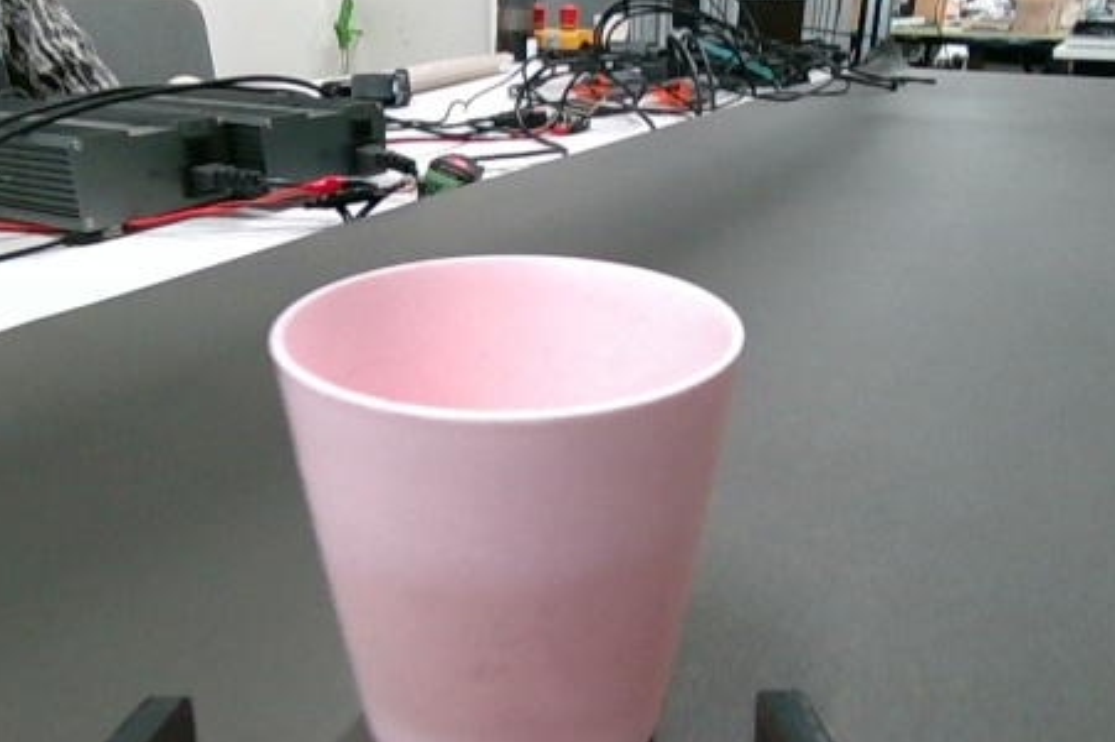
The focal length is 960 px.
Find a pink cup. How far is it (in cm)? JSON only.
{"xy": [508, 525], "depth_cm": 13.5}
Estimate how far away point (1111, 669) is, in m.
0.202
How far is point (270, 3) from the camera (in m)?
2.666
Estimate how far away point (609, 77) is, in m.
1.240
